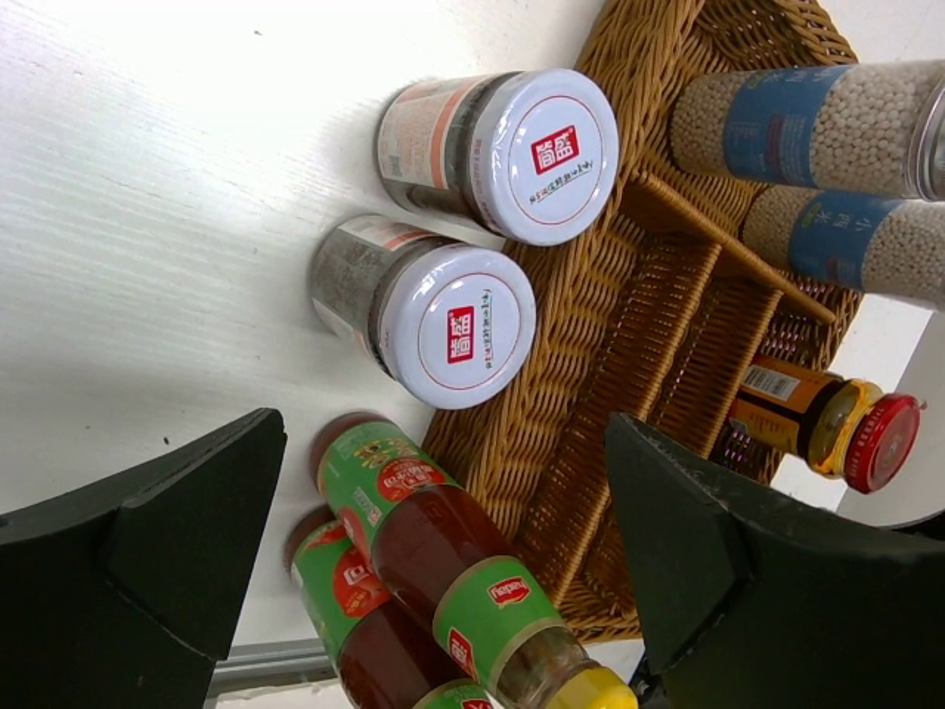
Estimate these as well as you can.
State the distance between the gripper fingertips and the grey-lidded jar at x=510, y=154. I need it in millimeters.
100 mm
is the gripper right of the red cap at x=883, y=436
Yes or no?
no
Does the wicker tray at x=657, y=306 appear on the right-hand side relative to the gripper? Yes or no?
yes
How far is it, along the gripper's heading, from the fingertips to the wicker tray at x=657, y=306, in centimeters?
16.6 cm
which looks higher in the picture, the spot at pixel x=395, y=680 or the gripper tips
the gripper tips
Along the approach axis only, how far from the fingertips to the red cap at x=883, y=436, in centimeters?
9.7 cm
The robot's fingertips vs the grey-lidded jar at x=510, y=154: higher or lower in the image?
lower
